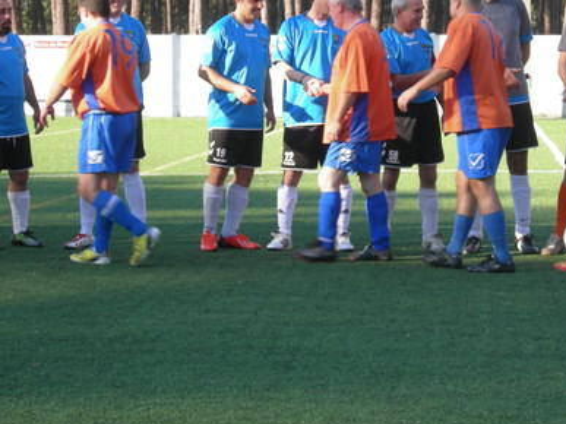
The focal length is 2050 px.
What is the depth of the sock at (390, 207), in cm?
1296.5
